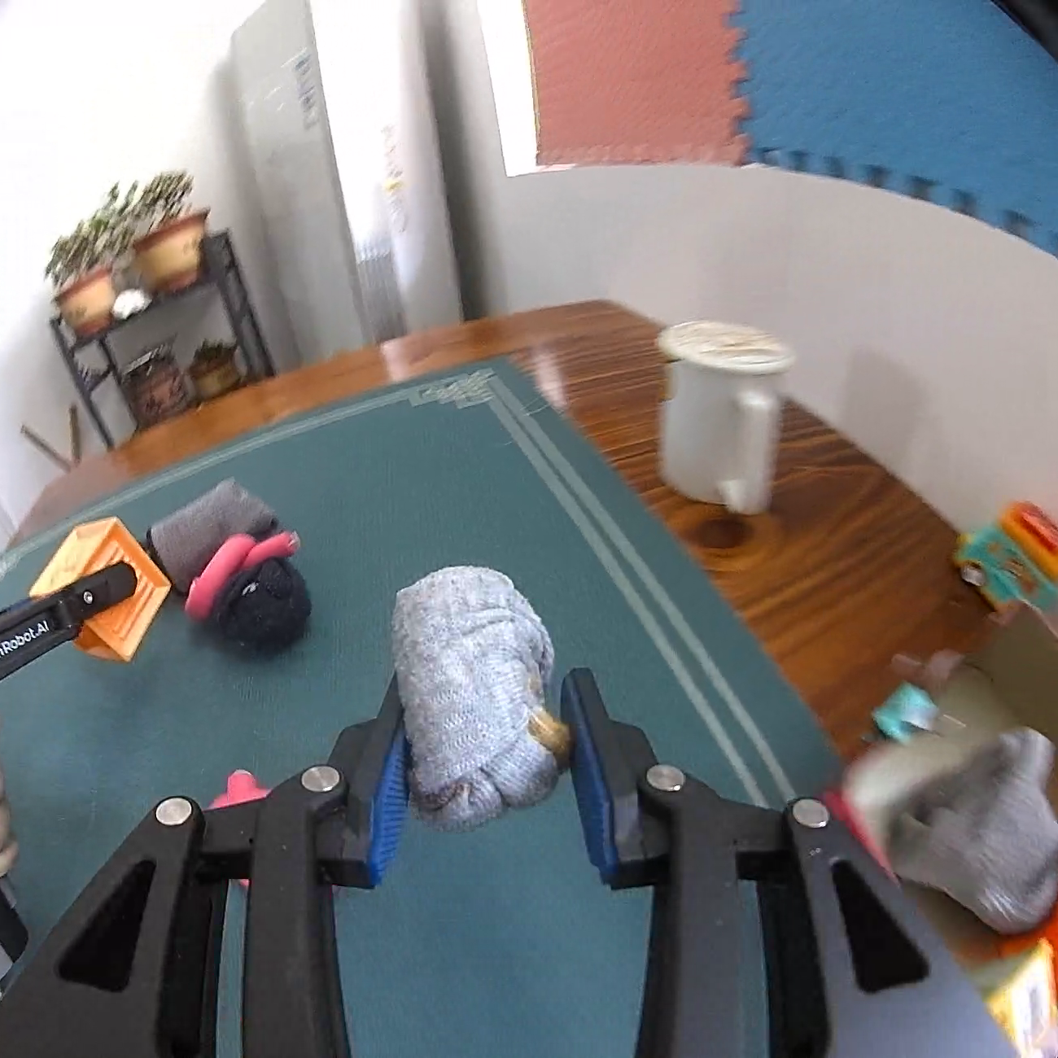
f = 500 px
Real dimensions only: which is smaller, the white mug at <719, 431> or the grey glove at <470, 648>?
the grey glove
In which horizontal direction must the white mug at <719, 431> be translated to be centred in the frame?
left
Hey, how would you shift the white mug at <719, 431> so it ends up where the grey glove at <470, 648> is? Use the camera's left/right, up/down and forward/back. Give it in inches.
5 inches to the left; 4 inches down; 6 inches back
